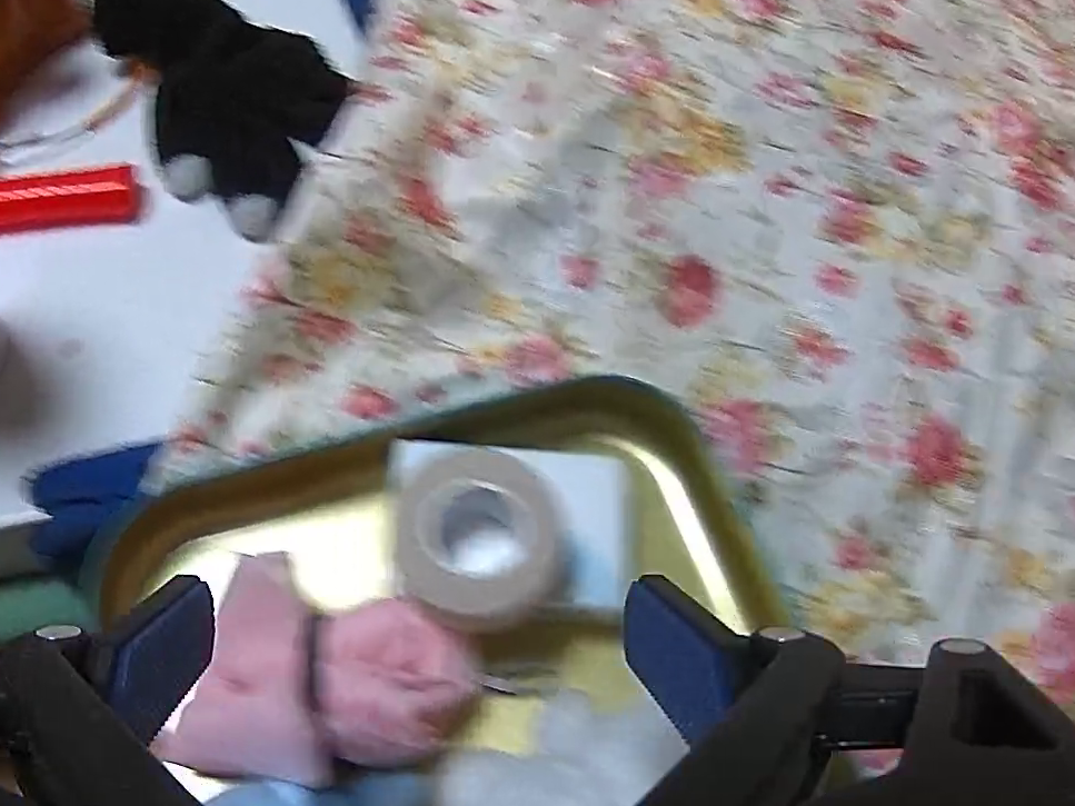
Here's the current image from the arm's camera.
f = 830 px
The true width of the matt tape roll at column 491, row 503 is 43 millimeters.
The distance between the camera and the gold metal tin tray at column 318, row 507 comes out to 264 millimeters.
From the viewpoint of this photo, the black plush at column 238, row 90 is 363 millimeters away.
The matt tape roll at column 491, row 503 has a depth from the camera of 217 millimeters.
